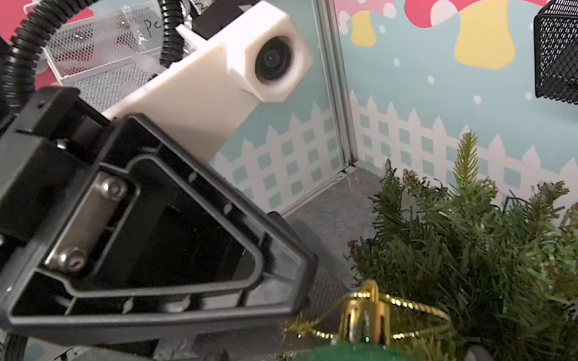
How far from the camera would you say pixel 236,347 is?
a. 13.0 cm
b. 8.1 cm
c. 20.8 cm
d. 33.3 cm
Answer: a
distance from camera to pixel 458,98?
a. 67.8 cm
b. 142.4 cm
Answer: a
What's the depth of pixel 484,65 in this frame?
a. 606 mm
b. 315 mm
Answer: a
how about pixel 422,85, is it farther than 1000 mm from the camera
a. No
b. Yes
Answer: a
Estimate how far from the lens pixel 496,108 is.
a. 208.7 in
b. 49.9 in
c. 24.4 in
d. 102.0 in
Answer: c
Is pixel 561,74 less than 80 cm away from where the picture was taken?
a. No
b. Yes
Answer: b
